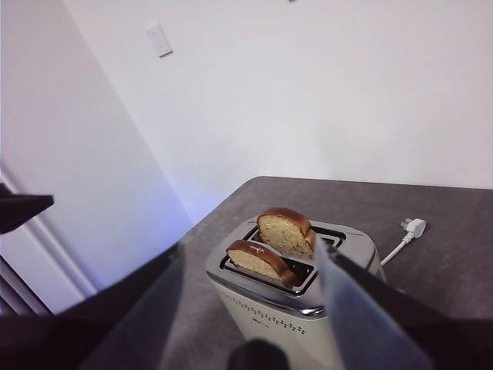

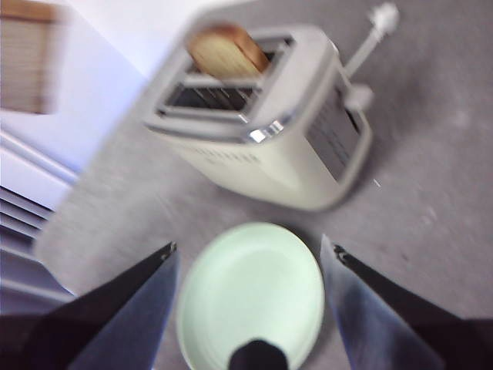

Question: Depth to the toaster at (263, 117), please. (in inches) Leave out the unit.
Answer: 13.1

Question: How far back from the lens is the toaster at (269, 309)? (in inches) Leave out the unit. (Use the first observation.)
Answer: 17.3

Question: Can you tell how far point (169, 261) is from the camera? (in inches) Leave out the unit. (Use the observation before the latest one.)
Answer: 4.3

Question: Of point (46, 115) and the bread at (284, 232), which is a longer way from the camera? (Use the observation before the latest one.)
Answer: point (46, 115)

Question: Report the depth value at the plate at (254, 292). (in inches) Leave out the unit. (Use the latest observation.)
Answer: 16.8

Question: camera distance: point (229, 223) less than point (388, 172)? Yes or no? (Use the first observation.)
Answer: No.

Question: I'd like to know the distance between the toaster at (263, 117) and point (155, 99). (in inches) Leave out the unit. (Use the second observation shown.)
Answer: 7.6

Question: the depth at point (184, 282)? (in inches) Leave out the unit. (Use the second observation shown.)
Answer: 20.6

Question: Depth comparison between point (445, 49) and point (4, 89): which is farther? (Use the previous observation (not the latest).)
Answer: point (4, 89)

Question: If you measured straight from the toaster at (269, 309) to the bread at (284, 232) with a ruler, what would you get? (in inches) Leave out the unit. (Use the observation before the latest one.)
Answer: 4.6

